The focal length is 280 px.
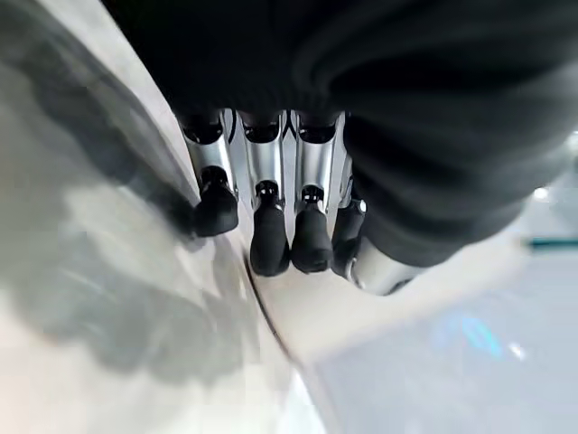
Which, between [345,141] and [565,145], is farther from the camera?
[345,141]

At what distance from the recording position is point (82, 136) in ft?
0.219

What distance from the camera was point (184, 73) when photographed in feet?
0.225

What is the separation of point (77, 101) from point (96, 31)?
48 millimetres

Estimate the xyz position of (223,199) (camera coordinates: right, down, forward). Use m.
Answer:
(-0.030, -0.015, 0.116)

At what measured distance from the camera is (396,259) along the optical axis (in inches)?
3.63

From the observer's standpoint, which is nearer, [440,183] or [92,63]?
[440,183]

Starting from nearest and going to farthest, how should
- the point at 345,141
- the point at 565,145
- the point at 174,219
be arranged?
the point at 565,145
the point at 345,141
the point at 174,219

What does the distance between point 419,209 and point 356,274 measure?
0.053 m

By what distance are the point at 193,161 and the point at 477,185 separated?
10.1 centimetres

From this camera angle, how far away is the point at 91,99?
0.254ft

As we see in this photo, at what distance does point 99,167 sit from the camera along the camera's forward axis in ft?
0.225

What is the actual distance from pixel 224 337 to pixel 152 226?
0.158 feet

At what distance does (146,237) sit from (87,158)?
23mm

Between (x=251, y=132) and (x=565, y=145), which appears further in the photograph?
(x=251, y=132)

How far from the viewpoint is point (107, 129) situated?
0.261 ft

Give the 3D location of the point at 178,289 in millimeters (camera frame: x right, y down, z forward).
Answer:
(-34, 16, 83)

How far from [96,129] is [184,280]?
0.159ft

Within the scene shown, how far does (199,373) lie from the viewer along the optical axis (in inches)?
2.99

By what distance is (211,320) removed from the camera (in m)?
0.099

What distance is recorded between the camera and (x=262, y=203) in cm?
14.0

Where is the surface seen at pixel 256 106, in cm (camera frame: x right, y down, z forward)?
(-1.0, -3.4, 7.4)

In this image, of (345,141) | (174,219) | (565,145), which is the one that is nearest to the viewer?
(565,145)
